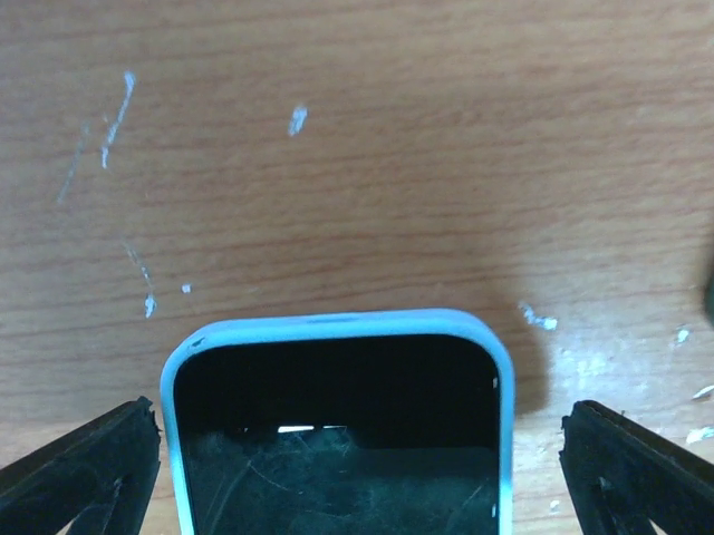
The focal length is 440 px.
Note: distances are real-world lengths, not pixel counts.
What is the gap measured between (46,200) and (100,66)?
0.032 metres

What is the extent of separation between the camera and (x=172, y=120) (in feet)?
0.297

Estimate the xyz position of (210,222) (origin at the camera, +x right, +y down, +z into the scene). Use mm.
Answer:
(-31, -10, 96)

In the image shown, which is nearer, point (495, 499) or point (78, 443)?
point (78, 443)

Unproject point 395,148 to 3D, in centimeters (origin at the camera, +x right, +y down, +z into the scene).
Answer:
(0.9, -2.5, 9.1)

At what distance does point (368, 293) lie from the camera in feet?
0.324

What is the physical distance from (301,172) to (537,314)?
0.202 ft

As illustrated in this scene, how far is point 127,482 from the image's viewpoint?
83mm

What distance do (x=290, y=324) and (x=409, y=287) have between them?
0.091ft

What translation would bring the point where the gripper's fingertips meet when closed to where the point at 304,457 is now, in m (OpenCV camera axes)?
(-0.012, 0.007, 0.002)

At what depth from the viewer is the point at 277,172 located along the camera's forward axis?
93mm

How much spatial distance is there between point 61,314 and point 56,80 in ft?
0.170

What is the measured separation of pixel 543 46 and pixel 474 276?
0.049 m

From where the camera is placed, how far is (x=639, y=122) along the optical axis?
0.088 m

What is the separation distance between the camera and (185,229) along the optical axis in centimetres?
9.6

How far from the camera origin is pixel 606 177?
91mm

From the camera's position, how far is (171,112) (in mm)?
90

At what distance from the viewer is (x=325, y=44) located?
0.284 feet

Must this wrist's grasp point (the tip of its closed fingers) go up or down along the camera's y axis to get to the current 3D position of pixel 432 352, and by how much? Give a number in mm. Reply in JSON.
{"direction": "up", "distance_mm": 17}

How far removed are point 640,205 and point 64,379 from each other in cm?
13.9

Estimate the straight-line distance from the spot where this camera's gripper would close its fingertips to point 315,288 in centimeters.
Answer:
3.2

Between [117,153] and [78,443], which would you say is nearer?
[78,443]

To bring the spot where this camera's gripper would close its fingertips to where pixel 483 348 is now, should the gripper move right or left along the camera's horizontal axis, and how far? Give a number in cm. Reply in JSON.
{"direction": "right", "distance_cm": 2.5}

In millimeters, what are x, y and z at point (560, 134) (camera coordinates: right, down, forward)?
(43, -28, 89)
